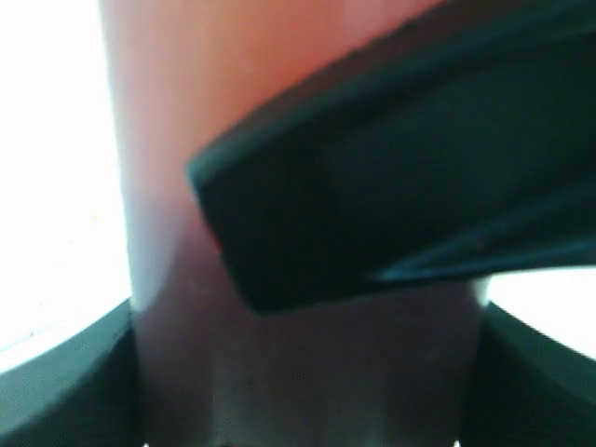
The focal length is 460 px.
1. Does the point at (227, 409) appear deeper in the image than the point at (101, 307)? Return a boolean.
False
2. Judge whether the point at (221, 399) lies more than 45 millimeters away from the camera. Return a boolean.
True
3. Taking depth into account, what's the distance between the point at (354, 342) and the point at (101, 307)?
449 millimeters.
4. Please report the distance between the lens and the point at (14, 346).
409 millimeters.
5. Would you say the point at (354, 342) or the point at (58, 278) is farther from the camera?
The point at (58, 278).
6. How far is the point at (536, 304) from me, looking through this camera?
446 millimeters.
